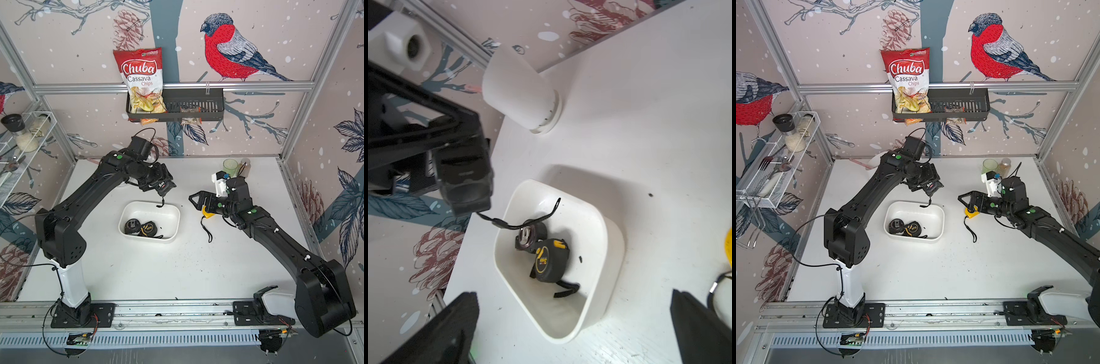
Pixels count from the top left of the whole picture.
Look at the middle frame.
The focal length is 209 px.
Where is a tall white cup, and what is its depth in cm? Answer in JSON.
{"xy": [519, 93], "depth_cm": 41.6}
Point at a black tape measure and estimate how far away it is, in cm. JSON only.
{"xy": [464, 179], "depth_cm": 14.0}
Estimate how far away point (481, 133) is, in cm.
14.4
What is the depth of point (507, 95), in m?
0.408
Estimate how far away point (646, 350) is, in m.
0.237
